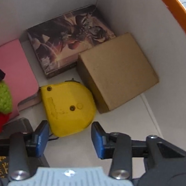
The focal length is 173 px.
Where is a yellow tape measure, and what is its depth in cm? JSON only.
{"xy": [68, 109], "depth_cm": 15.4}
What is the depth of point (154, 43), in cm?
12.2
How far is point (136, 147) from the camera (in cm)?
8.3
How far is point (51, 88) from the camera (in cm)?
16.1
